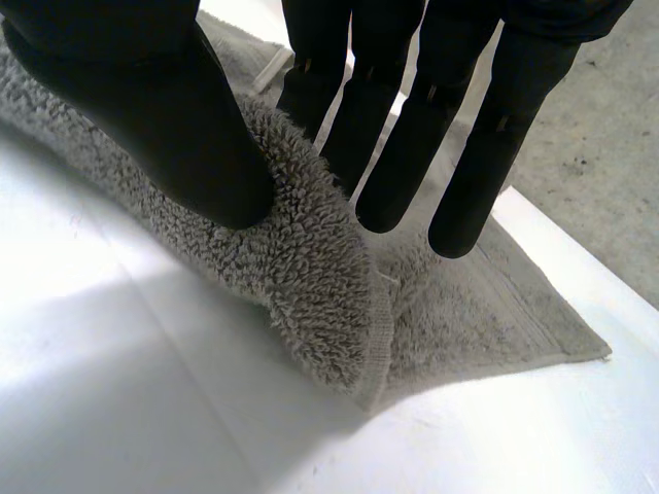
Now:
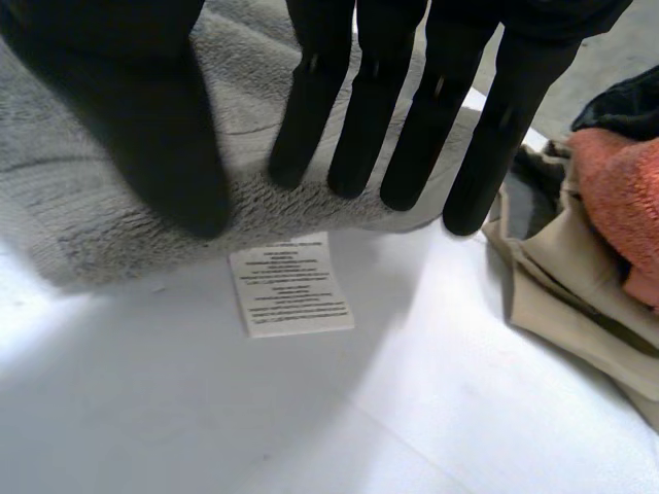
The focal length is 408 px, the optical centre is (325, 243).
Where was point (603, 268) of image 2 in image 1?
out of view
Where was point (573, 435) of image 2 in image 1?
out of view
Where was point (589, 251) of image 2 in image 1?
out of view
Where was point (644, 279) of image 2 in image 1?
out of view
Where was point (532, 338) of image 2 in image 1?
out of view
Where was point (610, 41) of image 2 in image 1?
out of view
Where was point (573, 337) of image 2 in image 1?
out of view
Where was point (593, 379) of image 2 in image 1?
out of view
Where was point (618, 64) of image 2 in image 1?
out of view
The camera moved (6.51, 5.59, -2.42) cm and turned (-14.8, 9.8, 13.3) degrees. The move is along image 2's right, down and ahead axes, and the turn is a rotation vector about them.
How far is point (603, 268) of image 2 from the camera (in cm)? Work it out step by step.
Match in image 1: out of view, so can't triangulate
Depth: about 18.7 cm
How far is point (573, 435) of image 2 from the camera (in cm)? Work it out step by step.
Match in image 1: out of view, so can't triangulate
Depth: about 17.4 cm
